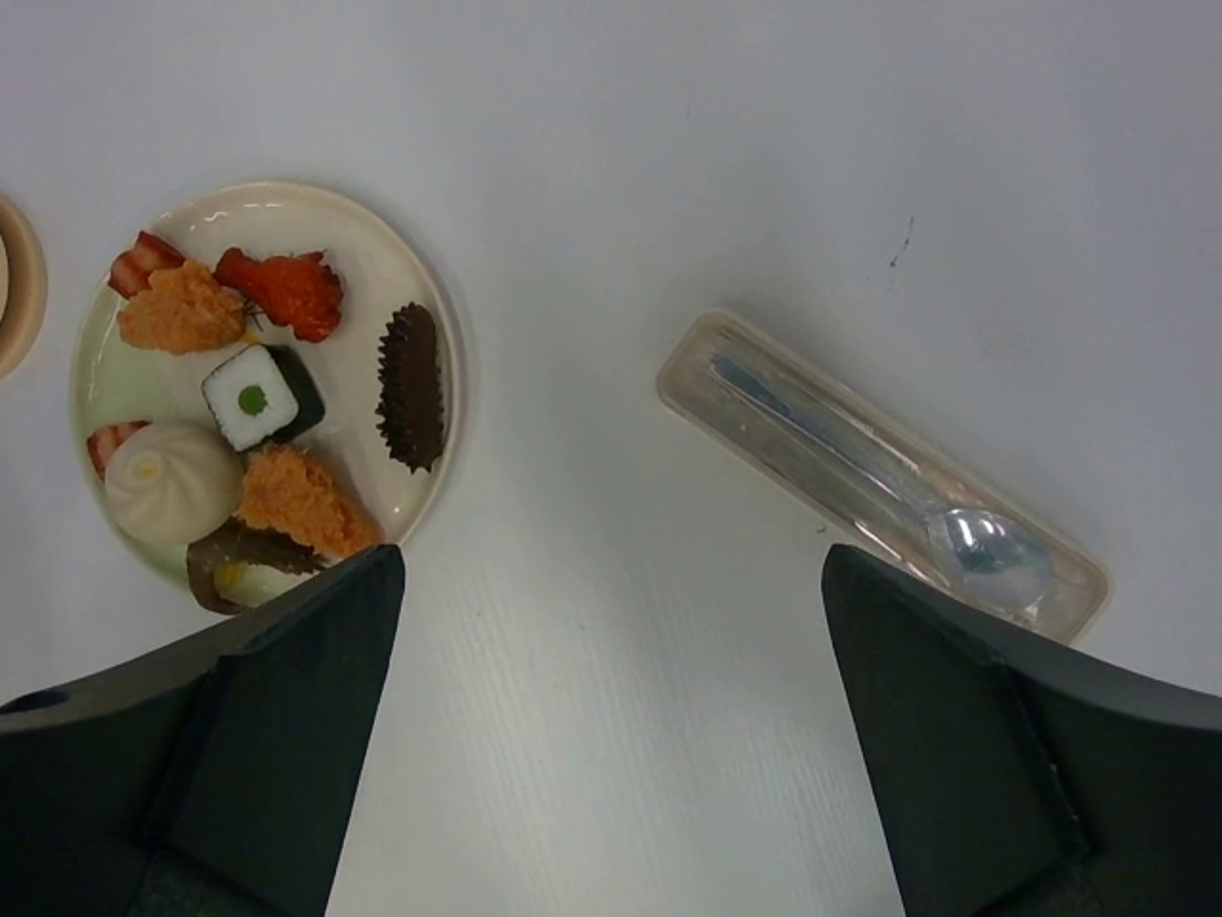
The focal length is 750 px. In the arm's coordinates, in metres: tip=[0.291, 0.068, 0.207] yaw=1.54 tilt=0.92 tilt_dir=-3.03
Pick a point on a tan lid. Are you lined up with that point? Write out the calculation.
Tan lid: pixel (23, 304)
Where the gripper would land if it went straight down: (695, 524)
Error right in the image ≈ -0.351 m
Error up in the image ≈ 0.116 m
Image right, in the arm's axes = (cos(yaw), sin(yaw)) = (cos(1.54), sin(1.54)) = (0.031, 1.000)
Image up, in the arm's axes = (-sin(yaw), cos(yaw)) = (-1.000, 0.031)
Move = error right · image right + error up · image up = -0.351 · (0.031, 1.000) + 0.116 · (-1.000, 0.031) = (-0.127, -0.347) m
Target = tip + move = (0.291, 0.068) + (-0.127, -0.347) = (0.164, -0.279) m
Length of the move = √((-0.127)² + (-0.347)²) = 0.370 m
Lined up (within 0.02 m)? 0.370 ≥ 0.02, so no
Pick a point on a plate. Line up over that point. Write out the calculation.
Plate: pixel (264, 218)
Where the gripper would land if it went straight down: (695, 524)
Error right in the image ≈ -0.211 m
Error up in the image ≈ 0.152 m
Image right, in the arm's axes = (cos(yaw), sin(yaw)) = (cos(1.54), sin(1.54)) = (0.031, 1.000)
Image up, in the arm's axes = (-sin(yaw), cos(yaw)) = (-1.000, 0.031)
Move = error right · image right + error up · image up = -0.211 · (0.031, 1.000) + 0.152 · (-1.000, 0.031) = (-0.159, -0.206) m
Target = tip + move = (0.291, 0.068) + (-0.159, -0.206) = (0.132, -0.138) m
Length of the move = √((-0.159)² + (-0.206)²) = 0.260 m
Lined up before the move (within 0.02 m)? 0.260 ≥ 0.02, so no
